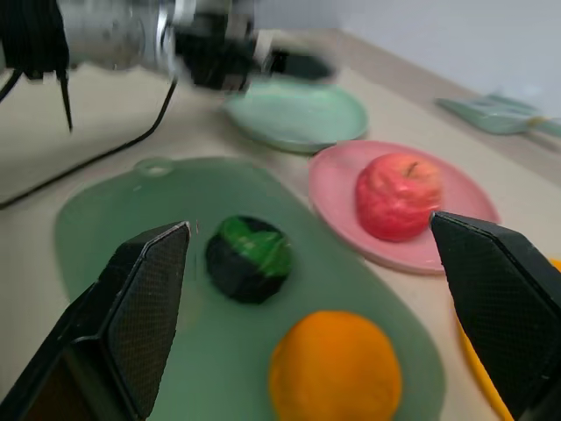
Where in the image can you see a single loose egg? I can't answer that: there isn't a single loose egg in the photo.
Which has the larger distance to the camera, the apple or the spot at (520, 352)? Farther: the apple
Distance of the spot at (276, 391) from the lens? That's 180 mm.
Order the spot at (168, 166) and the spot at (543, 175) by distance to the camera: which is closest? The spot at (168, 166), I think.
